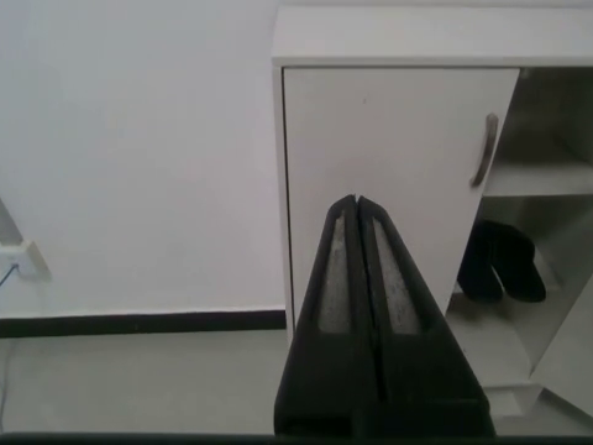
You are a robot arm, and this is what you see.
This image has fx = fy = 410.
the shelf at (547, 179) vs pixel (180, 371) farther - Pixel (180, 371).
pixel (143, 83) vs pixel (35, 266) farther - Pixel (35, 266).
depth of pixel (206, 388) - 93 centimeters.
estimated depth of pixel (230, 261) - 90 centimeters.
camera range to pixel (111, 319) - 100 centimeters.
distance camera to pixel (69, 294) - 96 centimeters.
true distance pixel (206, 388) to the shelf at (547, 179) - 81 centimeters.
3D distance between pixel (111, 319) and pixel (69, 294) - 11 centimeters.
